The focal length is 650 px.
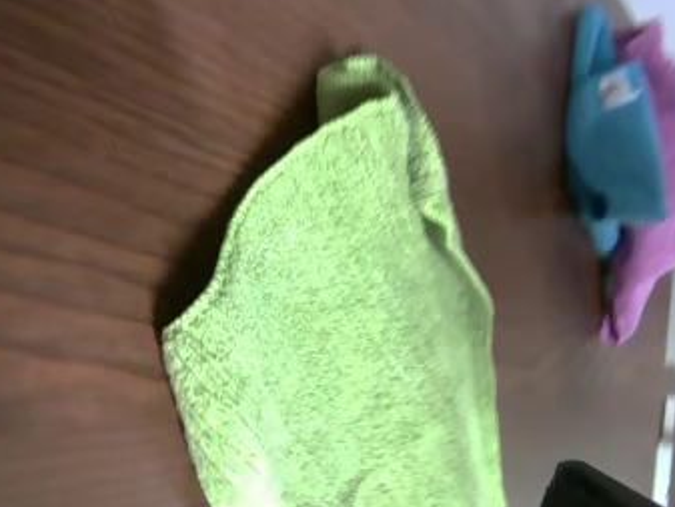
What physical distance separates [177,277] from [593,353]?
20.35 inches

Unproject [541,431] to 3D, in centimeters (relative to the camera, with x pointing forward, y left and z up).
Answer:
(52.3, -15.3, -13.6)

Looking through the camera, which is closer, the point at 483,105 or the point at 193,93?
the point at 193,93

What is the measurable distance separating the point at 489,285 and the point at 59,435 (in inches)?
11.88

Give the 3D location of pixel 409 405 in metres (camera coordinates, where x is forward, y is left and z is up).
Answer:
(0.295, -0.030, -0.067)

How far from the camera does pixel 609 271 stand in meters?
0.63

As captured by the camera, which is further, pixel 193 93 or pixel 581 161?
pixel 581 161

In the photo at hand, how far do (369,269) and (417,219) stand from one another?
2.8 centimetres

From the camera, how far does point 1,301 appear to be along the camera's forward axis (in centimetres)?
15.6

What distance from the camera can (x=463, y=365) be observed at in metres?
0.33

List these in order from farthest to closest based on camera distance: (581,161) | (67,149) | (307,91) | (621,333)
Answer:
(621,333) → (581,161) → (307,91) → (67,149)

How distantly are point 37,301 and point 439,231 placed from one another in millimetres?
167

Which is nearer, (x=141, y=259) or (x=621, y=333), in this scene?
(x=141, y=259)

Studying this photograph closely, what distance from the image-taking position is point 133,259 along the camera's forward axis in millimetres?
191

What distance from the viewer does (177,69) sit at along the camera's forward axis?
0.663 feet

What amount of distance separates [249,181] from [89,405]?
96mm

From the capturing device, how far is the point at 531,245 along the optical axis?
0.48 metres

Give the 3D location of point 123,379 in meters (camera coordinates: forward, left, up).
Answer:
(0.190, 0.065, -0.038)

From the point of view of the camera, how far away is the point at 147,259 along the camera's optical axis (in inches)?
7.71

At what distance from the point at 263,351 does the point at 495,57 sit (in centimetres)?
26.5

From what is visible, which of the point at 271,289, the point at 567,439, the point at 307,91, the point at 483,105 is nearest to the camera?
the point at 271,289

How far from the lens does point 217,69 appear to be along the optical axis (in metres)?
0.22

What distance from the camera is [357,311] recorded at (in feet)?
0.88
